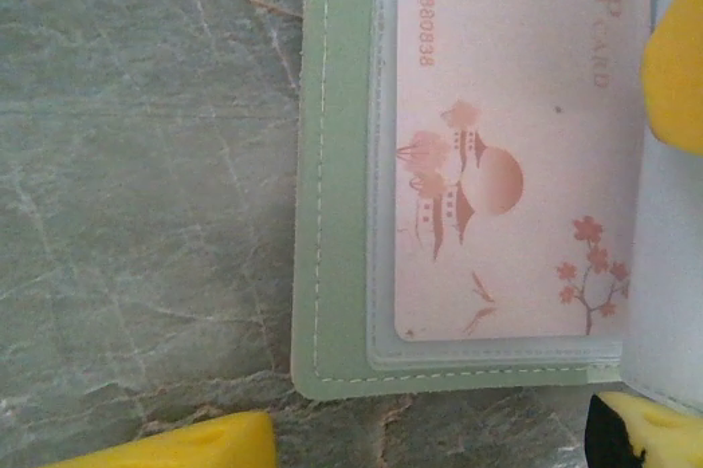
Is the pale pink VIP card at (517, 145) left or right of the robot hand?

right

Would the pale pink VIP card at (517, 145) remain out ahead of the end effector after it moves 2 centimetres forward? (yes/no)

yes

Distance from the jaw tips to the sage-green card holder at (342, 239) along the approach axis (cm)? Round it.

2

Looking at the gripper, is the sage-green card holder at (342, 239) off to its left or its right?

left

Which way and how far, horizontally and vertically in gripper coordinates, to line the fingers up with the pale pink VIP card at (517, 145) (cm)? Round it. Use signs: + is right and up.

[2, 4]

